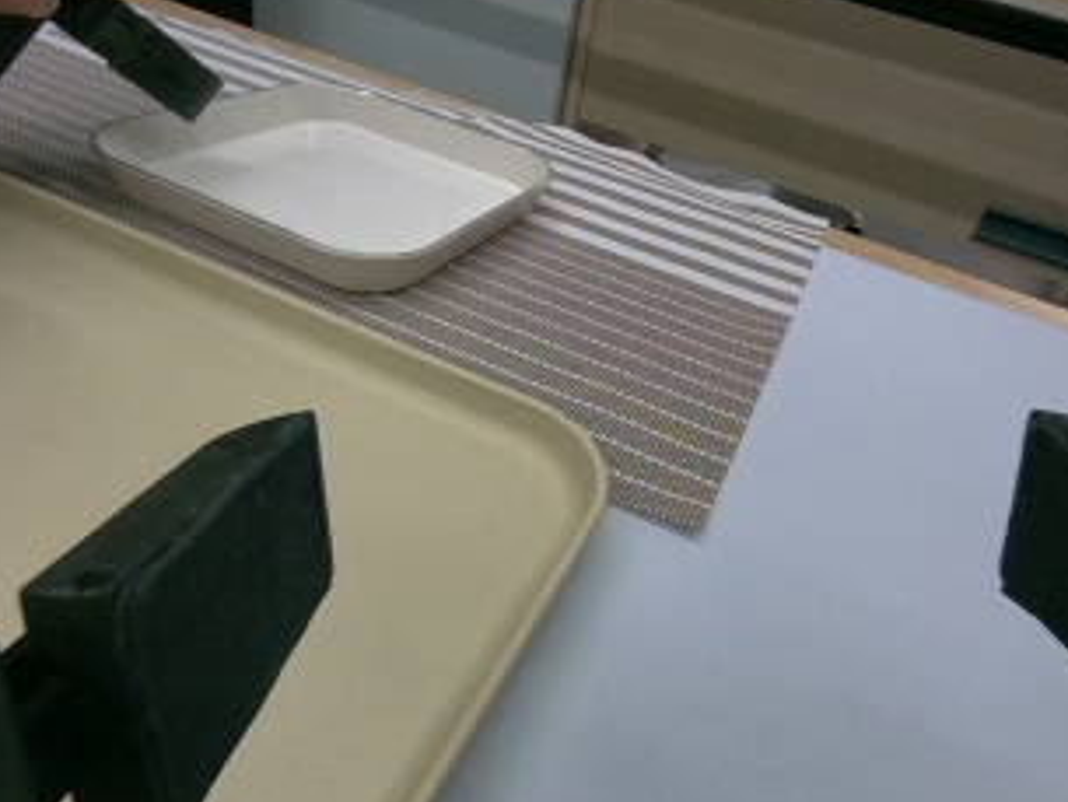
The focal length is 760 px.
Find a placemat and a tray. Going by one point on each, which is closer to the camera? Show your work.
Placemat: pixel (621, 302), depth ≈ 30.9 cm
Tray: pixel (320, 176), depth ≈ 34.1 cm
Comparison: 30.9 < 34.1
Answer: placemat
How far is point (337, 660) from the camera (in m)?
0.155
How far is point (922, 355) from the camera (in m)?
0.326
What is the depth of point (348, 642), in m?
0.159
